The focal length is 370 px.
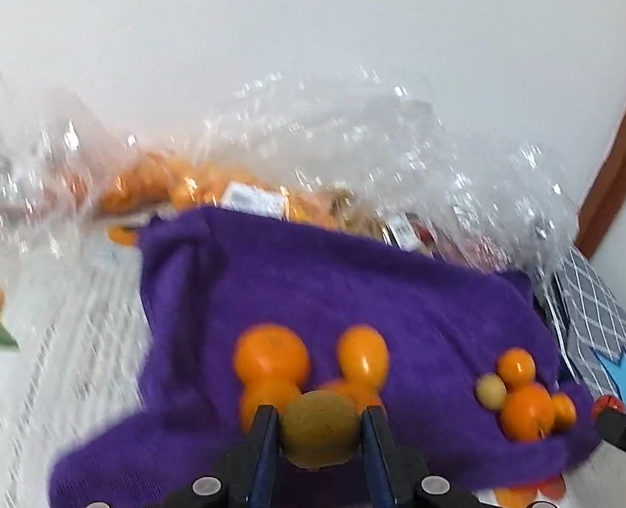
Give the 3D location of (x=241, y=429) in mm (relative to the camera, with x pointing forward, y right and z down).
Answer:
(165, -36, 86)

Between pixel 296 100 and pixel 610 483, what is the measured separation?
19.11 inches

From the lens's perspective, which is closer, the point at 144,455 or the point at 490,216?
the point at 144,455

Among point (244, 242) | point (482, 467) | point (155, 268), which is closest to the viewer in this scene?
point (482, 467)

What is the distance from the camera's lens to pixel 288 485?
0.131 metres

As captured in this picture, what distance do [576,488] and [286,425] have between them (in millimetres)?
261

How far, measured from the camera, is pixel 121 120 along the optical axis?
0.361 metres

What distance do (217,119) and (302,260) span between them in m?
0.175

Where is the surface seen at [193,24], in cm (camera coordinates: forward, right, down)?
(33.3, -12.8, -26.0)

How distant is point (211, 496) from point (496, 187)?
42.7 cm

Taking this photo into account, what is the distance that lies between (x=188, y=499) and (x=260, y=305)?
7.46 inches

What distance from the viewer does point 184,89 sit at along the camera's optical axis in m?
0.365

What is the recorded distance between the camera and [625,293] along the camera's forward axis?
0.518 m

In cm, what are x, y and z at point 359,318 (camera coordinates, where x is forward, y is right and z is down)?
(27.7, 3.5, 4.9)

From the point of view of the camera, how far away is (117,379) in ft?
0.554

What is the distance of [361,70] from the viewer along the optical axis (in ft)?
1.340

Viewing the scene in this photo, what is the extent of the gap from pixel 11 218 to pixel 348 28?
389 mm

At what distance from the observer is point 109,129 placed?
36.2cm

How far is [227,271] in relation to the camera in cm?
27.4

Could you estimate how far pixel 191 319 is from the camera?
202 mm

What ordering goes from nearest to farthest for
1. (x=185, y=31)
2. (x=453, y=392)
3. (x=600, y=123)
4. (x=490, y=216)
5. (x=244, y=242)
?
(x=453, y=392) → (x=244, y=242) → (x=185, y=31) → (x=490, y=216) → (x=600, y=123)

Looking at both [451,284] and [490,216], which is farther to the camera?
[490,216]

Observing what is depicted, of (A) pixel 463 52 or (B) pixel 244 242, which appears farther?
(A) pixel 463 52
